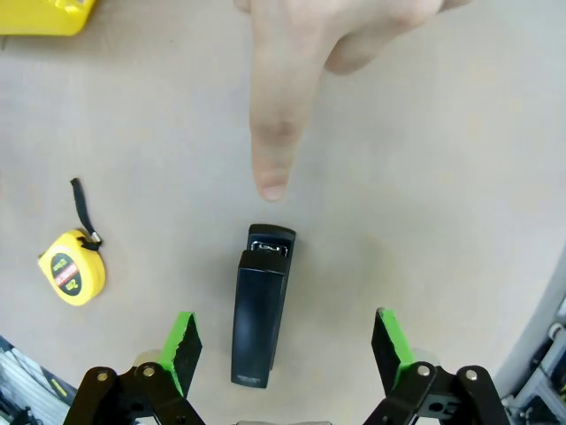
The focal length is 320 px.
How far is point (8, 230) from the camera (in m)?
0.245
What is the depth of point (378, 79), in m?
0.199
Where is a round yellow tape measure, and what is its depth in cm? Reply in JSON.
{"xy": [72, 265], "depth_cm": 22.0}
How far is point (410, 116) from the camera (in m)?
0.203
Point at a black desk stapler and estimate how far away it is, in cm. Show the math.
Position in the image: (263, 267)
Opposite edges: (235, 301), (282, 309)
Apparent size = √((282 - 235)² + (309 - 301)²) = 48 px
Real size ≈ 2.8 cm
Depth = focal length · real size / apparent size = 320 · 2.8 / 48 = 18.7 cm
